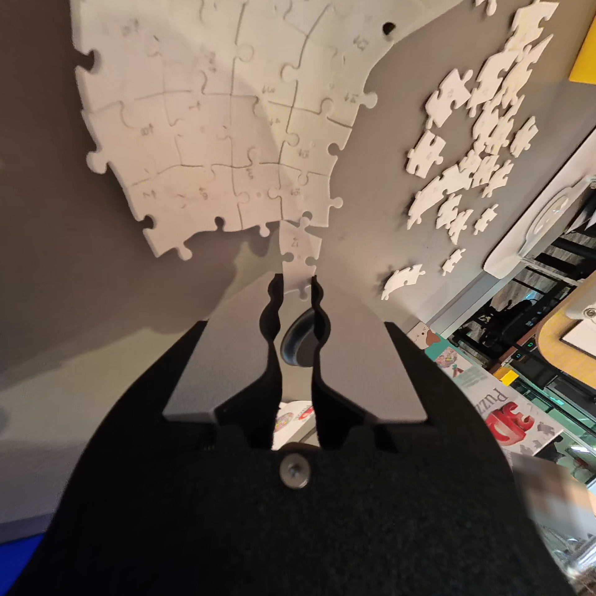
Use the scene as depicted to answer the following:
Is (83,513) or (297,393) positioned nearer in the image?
(83,513)

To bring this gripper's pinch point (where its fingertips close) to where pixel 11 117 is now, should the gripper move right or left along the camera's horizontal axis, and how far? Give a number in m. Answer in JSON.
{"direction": "left", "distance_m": 0.093}

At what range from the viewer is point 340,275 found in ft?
0.73

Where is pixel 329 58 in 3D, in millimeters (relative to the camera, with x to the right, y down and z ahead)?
(12, -93, 97)

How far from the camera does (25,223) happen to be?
0.320 feet

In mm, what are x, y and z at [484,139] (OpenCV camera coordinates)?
(156, -133, 210)

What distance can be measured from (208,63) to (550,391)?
3.12 m

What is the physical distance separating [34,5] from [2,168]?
0.05 meters

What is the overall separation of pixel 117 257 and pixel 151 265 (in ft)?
0.05

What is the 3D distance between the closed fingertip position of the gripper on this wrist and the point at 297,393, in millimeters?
222

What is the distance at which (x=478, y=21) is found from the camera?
147 millimetres

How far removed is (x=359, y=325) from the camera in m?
0.09

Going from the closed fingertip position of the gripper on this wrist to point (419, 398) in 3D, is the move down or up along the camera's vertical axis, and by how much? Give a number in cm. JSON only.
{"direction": "down", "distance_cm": 3.7}

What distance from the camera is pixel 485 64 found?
16.7 cm

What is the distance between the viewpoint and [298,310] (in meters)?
0.22

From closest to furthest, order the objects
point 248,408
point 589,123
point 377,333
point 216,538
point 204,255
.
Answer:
point 216,538 < point 248,408 < point 377,333 < point 204,255 < point 589,123

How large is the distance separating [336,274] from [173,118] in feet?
0.52

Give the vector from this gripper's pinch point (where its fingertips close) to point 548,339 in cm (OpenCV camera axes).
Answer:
(32.9, 6.5, 18.5)

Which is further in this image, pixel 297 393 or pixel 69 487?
pixel 297 393

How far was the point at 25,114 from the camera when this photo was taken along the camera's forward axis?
82 mm

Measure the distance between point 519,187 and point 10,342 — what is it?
0.47 meters

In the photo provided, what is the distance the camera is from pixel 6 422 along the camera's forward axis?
140 millimetres

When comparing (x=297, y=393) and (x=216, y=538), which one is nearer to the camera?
(x=216, y=538)

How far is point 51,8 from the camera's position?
74mm

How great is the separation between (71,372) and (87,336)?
28mm

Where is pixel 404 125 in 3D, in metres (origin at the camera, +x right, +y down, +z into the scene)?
(0.069, -0.113, 0.163)

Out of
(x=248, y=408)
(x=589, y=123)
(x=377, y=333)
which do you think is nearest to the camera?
(x=248, y=408)
